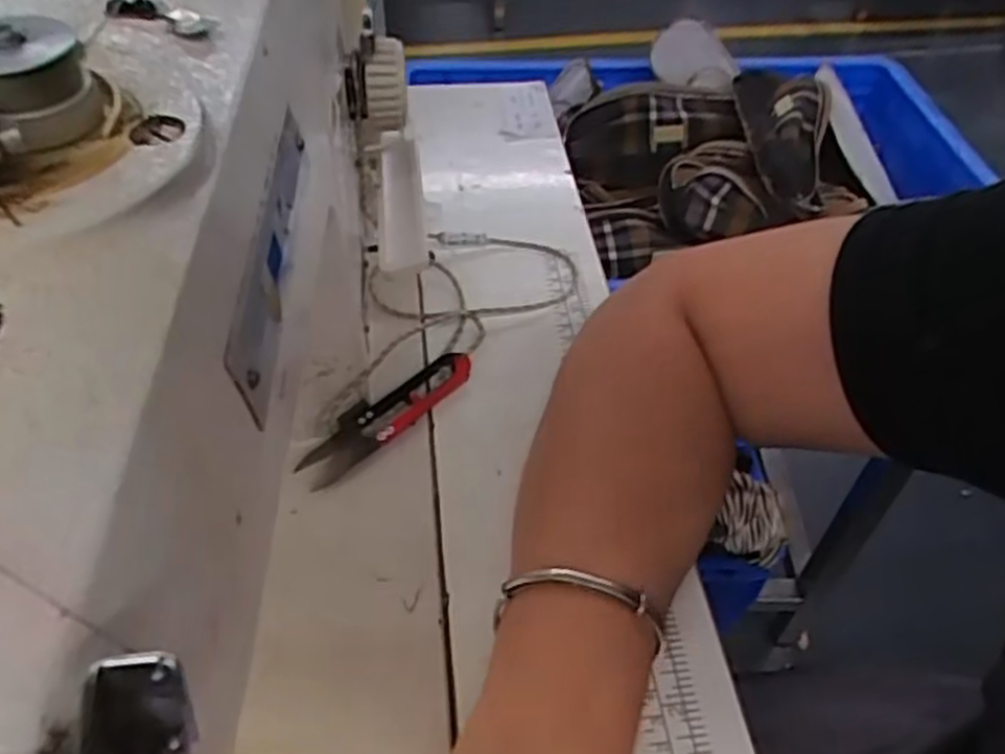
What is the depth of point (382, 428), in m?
0.407
